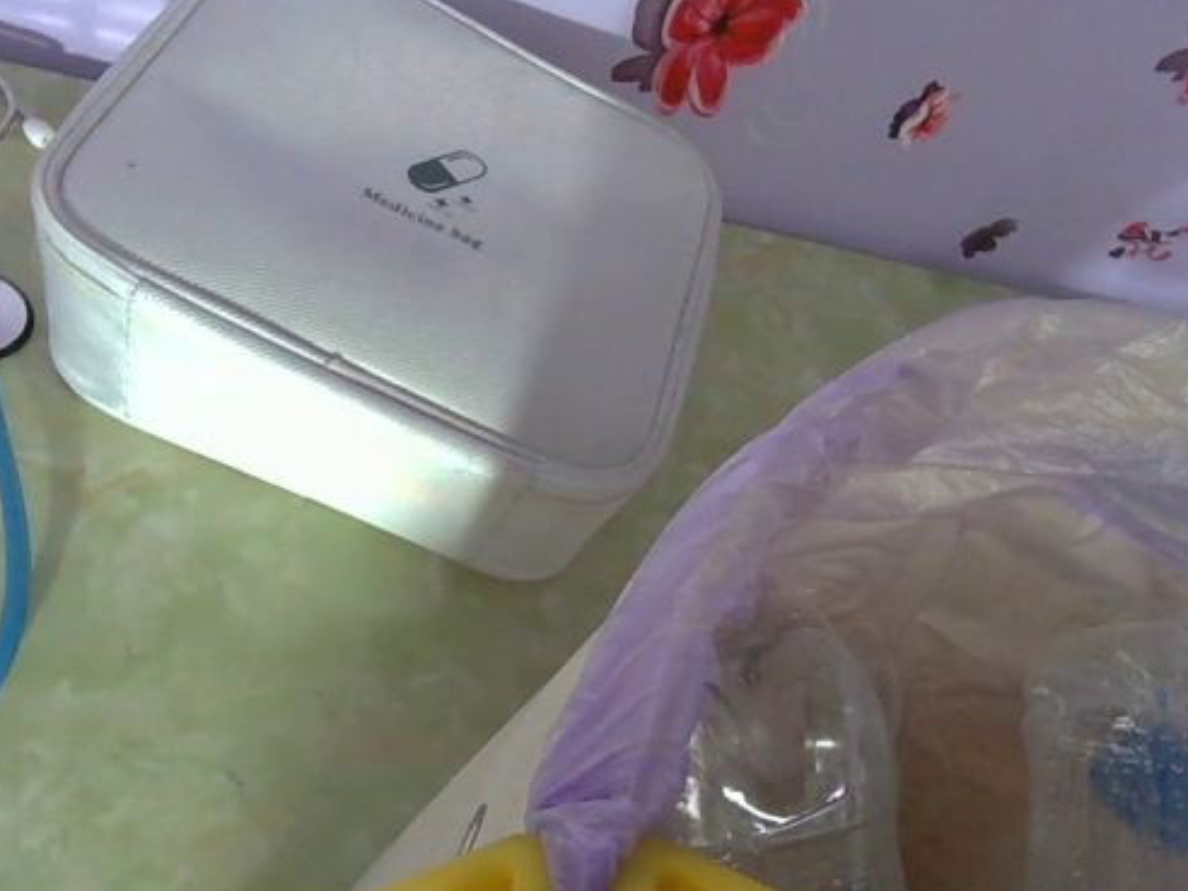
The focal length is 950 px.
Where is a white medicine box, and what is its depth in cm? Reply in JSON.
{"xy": [385, 254], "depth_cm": 37.4}
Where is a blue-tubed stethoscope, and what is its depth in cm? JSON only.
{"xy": [13, 556], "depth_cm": 35.1}
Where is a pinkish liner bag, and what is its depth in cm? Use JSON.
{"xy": [928, 435], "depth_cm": 16.7}
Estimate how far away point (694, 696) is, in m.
0.10
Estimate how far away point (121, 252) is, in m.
0.33
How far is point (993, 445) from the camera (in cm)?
17.5
